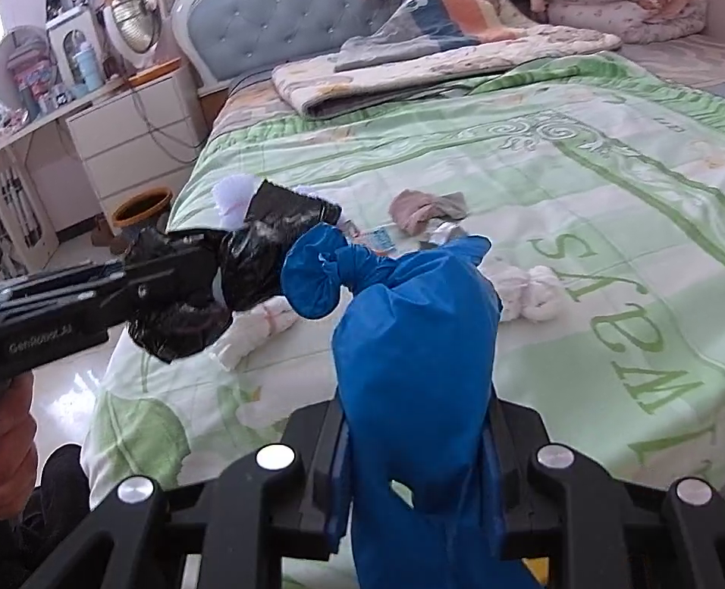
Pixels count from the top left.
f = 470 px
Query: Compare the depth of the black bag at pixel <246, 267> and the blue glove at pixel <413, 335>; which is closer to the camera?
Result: blue glove
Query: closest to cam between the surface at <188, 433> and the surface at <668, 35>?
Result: surface at <188, 433>
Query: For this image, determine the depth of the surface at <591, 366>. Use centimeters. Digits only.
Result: 30.7
